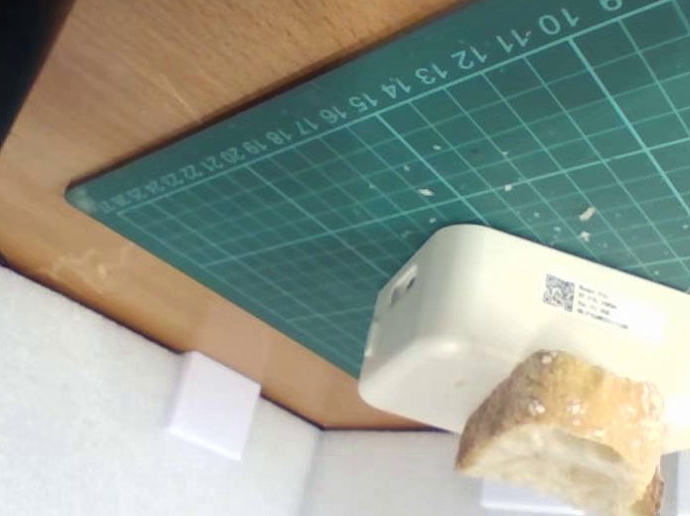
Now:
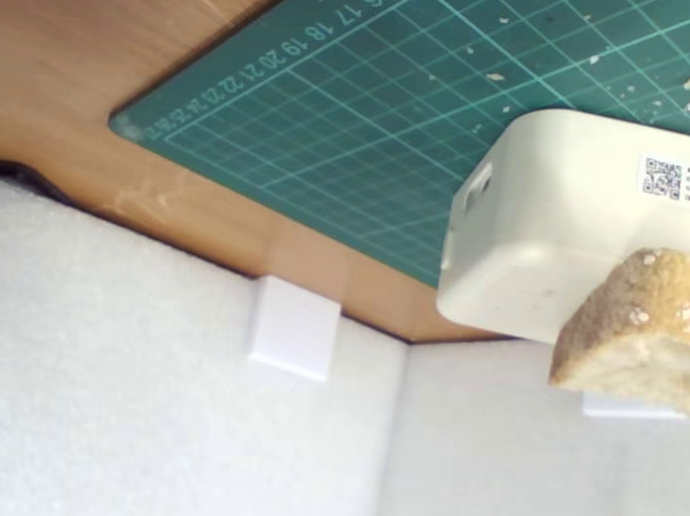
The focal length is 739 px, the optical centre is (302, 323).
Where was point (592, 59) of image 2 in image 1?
[507, 187]
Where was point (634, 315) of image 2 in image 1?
[532, 407]
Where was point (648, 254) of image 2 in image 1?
[546, 354]
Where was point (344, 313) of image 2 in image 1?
[262, 394]
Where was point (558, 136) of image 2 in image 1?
[475, 247]
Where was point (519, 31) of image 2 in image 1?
[449, 157]
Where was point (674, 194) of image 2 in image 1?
[568, 306]
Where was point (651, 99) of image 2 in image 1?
[552, 225]
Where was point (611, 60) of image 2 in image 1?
[522, 189]
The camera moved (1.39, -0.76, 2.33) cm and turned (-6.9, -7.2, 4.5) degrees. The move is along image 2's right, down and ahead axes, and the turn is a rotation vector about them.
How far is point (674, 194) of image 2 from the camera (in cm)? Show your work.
Match in image 1: (568, 306)
Lens distortion: small
With the camera's turn undone = (568, 306) rotated by (6.9, 7.2, -4.5) degrees = (677, 187)
Parallax in y = 187 - 194 = -7 px, too small to triangulate
Depth by eye: about 27.6 cm
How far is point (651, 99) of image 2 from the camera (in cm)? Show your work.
Match in image 1: (552, 225)
Lens distortion: small
With the camera's turn undone = (552, 225) rotated by (6.9, 7.2, -4.5) degrees = (656, 100)
Parallax in x = 656 - 651 = 5 px, too small to triangulate
Depth by eye: about 26.5 cm
